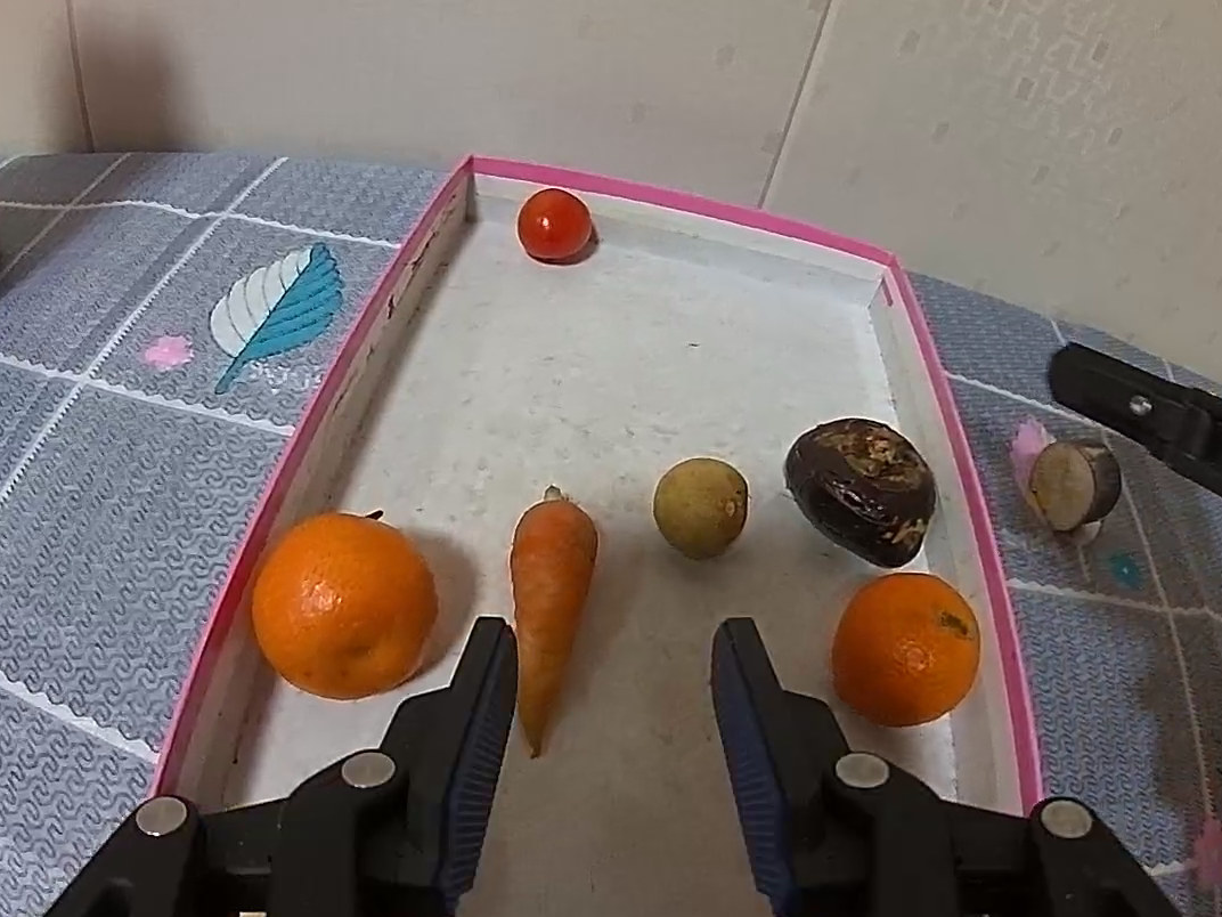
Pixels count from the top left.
Operator: Viewing this photo upside down, on which side of the dark brown fruit near 863,476 does the carrot appear: left or right?
Robot: Right
Operator: If the tomato near 555,225 were picked up and set down right beside the carrot, would it have moved mostly away from the camera or toward the camera?
Robot: Toward the camera
Operator: Sorting the dark brown fruit near 863,476 and the carrot by pixel x in descending order, which comes first, the carrot or the dark brown fruit near 863,476?
Robot: The dark brown fruit
